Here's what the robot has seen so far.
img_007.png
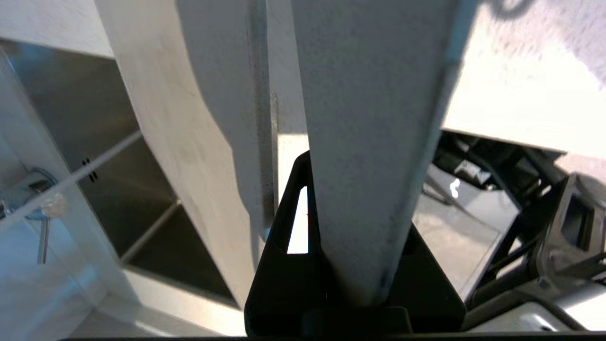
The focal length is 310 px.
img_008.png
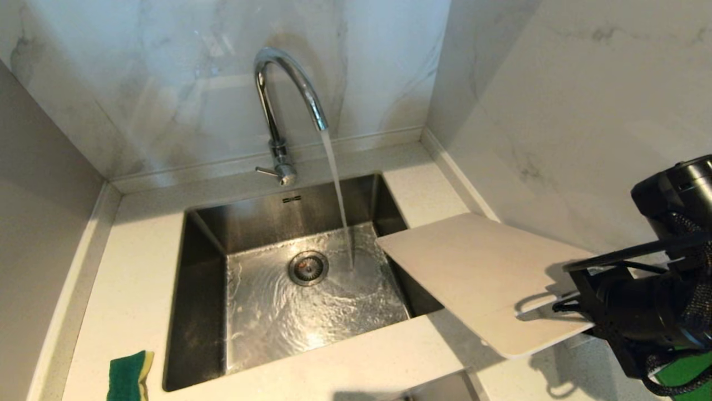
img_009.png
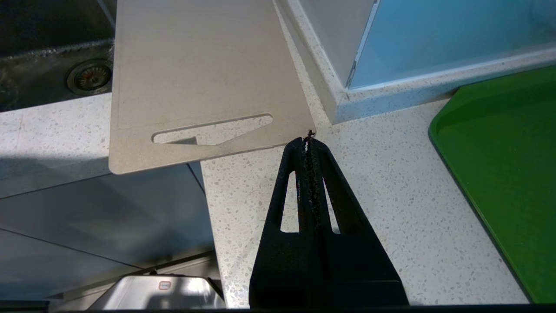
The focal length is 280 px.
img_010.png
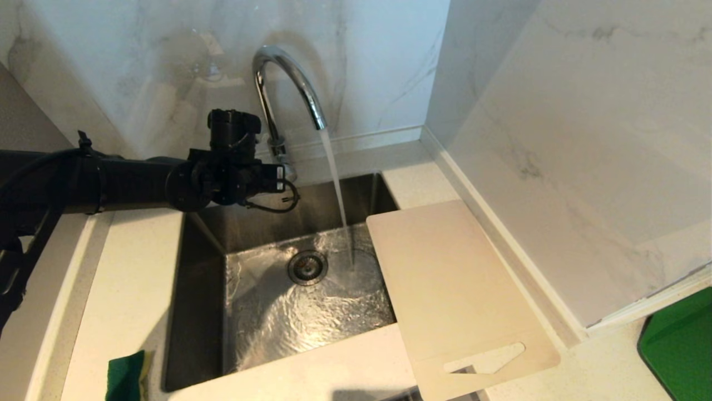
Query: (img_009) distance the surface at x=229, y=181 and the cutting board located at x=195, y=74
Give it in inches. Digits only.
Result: 6.7
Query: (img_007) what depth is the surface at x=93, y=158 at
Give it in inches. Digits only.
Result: 23.0
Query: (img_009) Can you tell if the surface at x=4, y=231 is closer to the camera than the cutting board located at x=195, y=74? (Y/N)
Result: N
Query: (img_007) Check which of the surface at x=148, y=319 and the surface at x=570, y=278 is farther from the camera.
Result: surface at x=148, y=319
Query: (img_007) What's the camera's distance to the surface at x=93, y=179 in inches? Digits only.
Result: 23.8
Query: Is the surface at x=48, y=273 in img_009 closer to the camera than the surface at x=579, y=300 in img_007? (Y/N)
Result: N
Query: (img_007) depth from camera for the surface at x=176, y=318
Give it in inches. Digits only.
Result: 33.7
